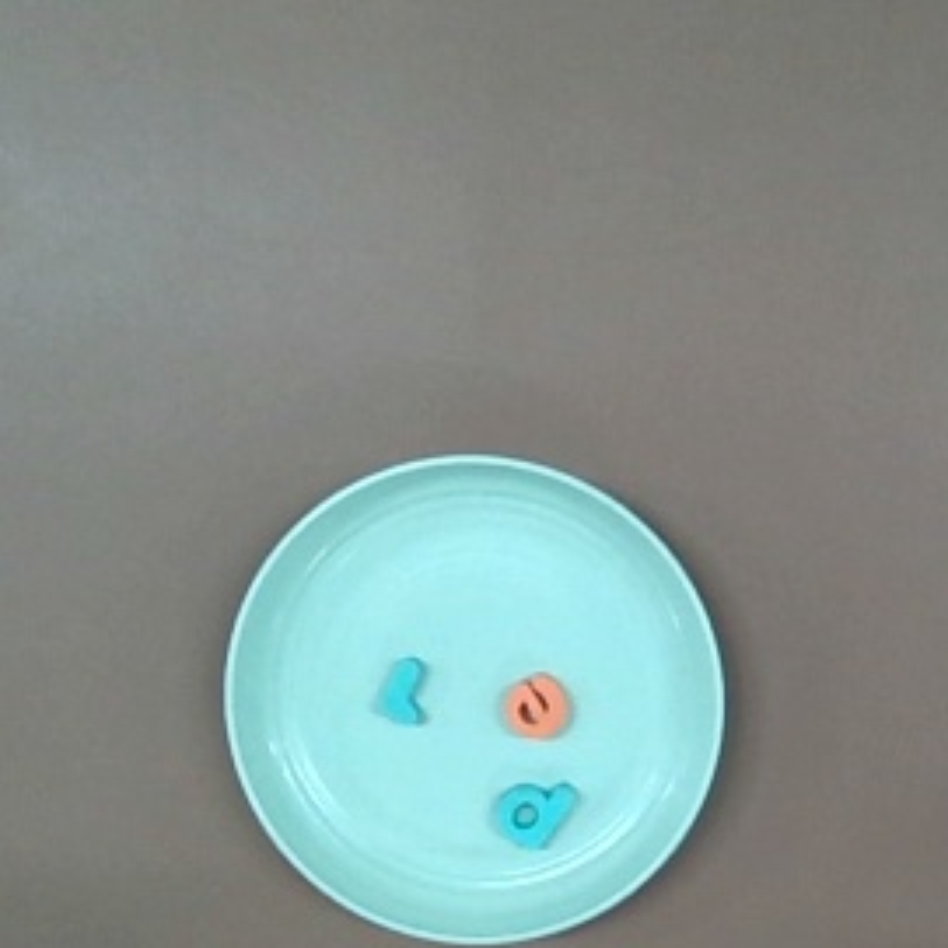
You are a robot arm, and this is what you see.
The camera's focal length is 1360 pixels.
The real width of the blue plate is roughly 198 mm.
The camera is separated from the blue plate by 564 mm.
